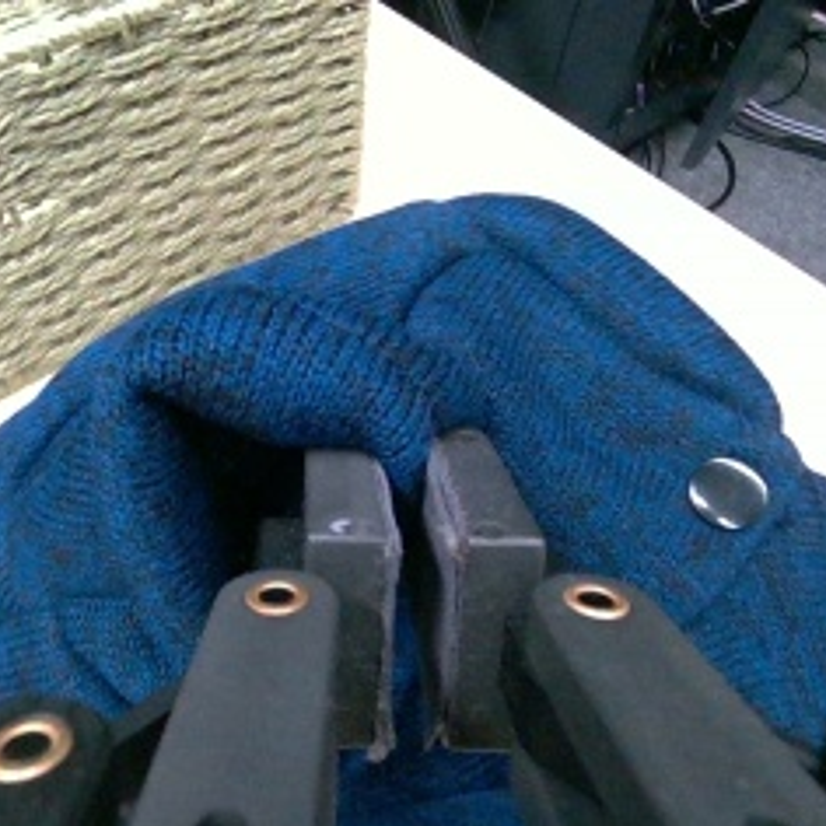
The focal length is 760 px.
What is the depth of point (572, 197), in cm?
35.5
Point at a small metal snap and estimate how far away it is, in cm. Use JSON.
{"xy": [722, 491], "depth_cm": 11.0}
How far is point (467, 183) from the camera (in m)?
0.358
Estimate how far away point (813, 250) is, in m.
1.313
